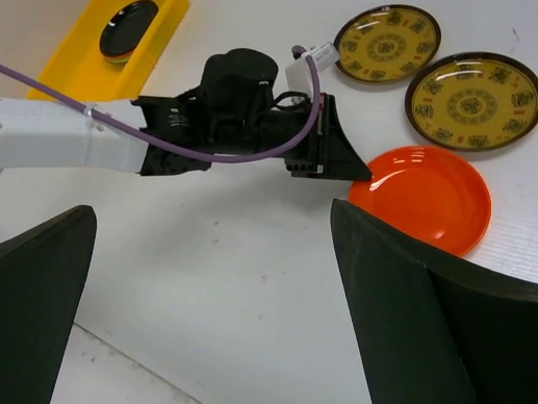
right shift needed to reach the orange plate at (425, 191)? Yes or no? Yes.
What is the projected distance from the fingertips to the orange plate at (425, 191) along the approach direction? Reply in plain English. Ignoring sideways offset, the orange plate at (425, 191) is ahead of the fingertips along the gripper's pointing direction by 19.7 cm.
